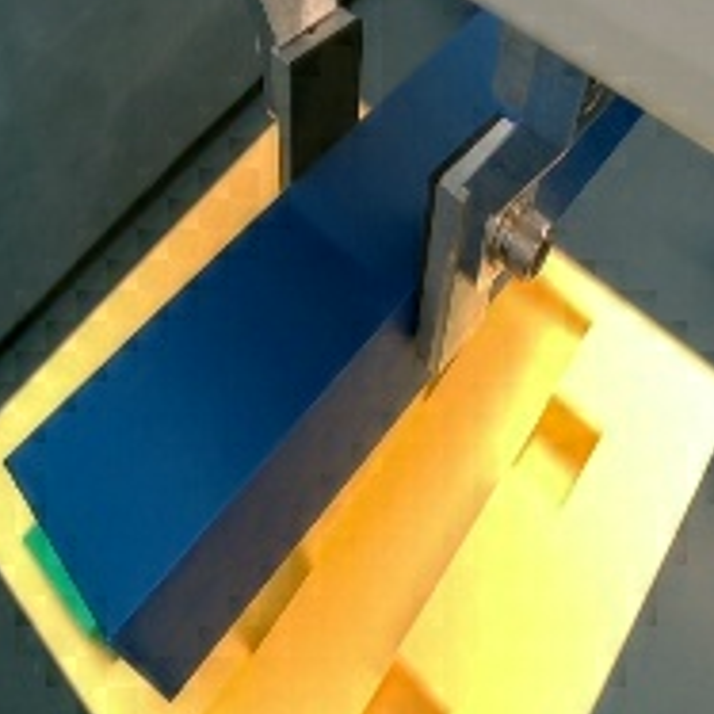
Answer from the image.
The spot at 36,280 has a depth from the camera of 325 millimetres.
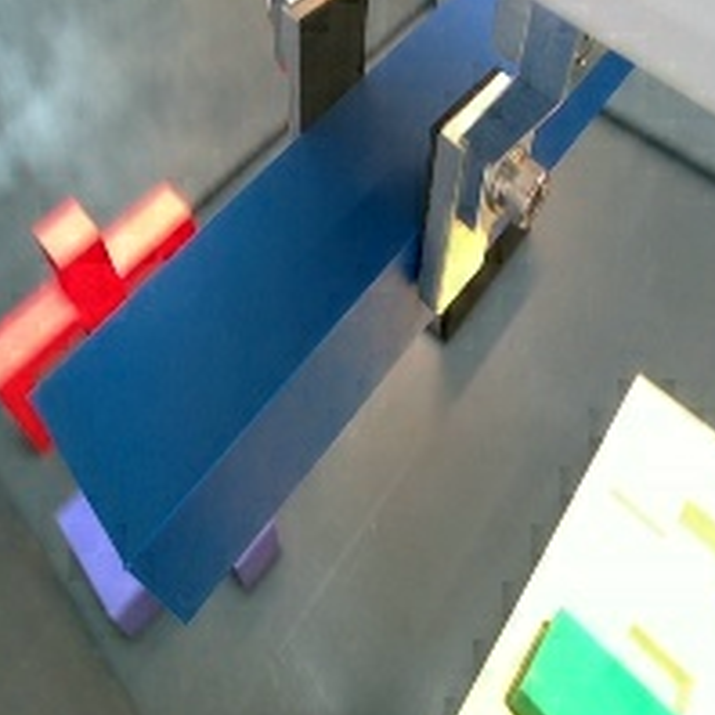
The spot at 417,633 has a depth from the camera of 343 millimetres.
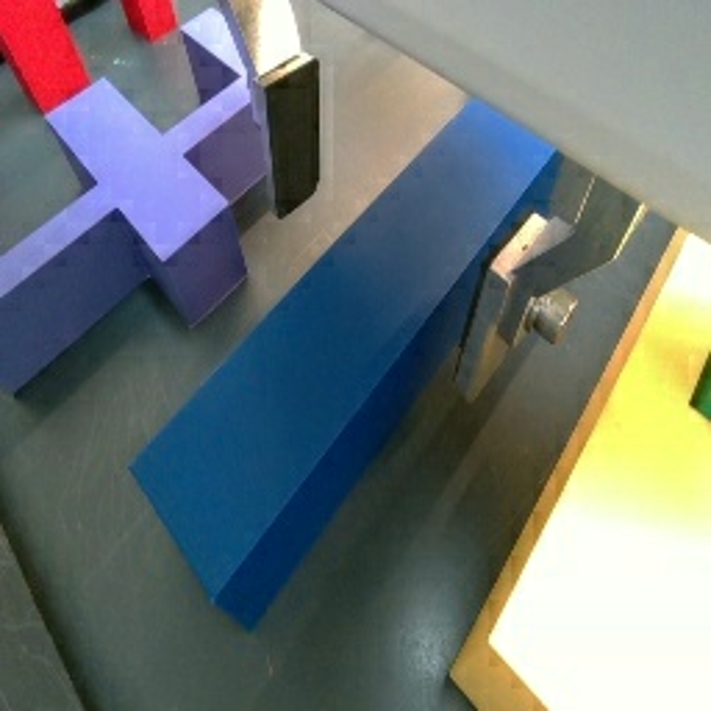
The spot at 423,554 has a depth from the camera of 135 millimetres.
